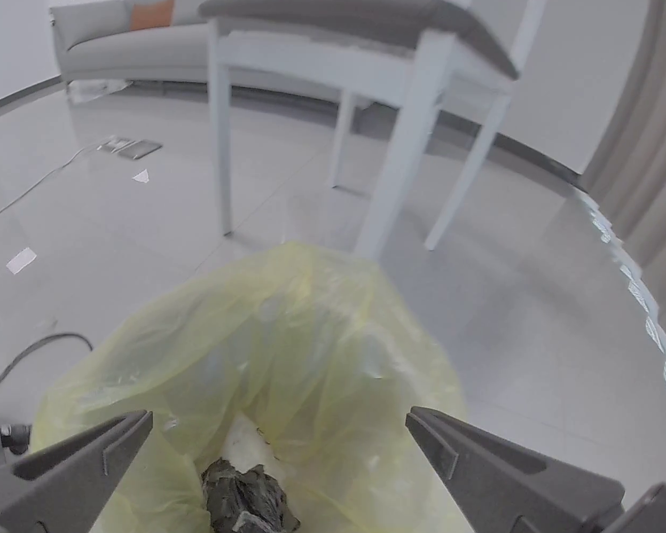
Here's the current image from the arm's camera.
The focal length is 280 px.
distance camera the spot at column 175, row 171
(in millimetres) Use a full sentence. Along the camera's viewing axis, the spot at column 175, row 171 is 749 mm out.
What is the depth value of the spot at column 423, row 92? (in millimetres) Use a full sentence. From the lens, the spot at column 423, row 92 is about 211 mm away.
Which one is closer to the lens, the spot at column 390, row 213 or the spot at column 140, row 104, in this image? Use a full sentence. Looking at the spot at column 390, row 213 and the spot at column 140, row 104, the camera sits closer to the spot at column 390, row 213.
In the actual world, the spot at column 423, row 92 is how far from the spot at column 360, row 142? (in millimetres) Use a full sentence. As the crow flies, the spot at column 423, row 92 to the spot at column 360, row 142 is 1017 mm.
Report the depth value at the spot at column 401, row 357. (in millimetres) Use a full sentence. The distance from the camera to the spot at column 401, row 357 is 179 mm.
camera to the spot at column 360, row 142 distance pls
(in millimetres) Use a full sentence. The spot at column 360, row 142 sits 1150 mm from the camera.
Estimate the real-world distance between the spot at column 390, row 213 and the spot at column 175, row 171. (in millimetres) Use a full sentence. The segment joining the spot at column 390, row 213 and the spot at column 175, row 171 has a length of 750 mm.
